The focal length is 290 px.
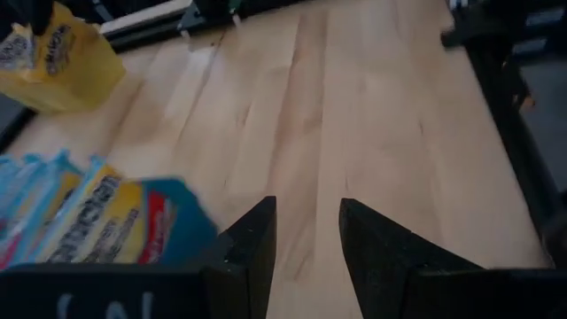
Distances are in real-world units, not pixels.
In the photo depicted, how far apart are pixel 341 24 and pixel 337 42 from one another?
4.3 centimetres

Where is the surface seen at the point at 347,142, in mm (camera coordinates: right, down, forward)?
(61, -20, 281)

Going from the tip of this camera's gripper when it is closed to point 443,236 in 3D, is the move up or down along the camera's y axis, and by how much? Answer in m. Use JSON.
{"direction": "down", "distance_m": 0.034}

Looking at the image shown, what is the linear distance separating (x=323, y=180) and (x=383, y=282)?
0.19 meters

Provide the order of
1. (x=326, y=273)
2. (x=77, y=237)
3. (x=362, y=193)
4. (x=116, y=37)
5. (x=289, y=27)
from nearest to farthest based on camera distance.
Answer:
(x=77, y=237)
(x=326, y=273)
(x=362, y=193)
(x=289, y=27)
(x=116, y=37)

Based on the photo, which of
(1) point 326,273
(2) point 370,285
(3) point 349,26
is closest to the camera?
(2) point 370,285

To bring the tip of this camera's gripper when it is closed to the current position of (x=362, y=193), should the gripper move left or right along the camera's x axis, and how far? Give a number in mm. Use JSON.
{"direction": "right", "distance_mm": 56}

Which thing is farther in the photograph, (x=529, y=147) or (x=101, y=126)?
(x=101, y=126)

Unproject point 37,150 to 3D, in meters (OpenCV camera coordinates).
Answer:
(-0.411, -0.020, 0.470)

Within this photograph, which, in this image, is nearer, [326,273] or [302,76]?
[326,273]

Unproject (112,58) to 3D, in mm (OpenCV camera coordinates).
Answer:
(-306, -184, 502)

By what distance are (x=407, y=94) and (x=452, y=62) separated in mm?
62

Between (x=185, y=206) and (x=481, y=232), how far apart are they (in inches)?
8.49

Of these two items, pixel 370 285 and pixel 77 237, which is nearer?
pixel 370 285

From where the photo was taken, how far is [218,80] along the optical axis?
0.42 metres

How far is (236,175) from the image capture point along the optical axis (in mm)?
302

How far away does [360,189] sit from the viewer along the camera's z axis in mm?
248

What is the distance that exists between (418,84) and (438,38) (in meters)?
0.08

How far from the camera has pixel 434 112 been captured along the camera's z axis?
270 mm

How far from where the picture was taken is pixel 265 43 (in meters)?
0.44

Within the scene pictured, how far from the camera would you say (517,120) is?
23.7 centimetres

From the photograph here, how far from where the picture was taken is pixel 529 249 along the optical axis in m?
0.18

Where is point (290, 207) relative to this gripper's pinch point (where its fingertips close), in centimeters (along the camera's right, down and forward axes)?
(-0.6, 2.2, 15.0)

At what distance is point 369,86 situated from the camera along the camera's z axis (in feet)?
1.03

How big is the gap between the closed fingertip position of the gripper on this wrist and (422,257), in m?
0.05

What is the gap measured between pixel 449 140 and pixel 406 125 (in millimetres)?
40

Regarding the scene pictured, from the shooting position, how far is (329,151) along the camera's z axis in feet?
0.93
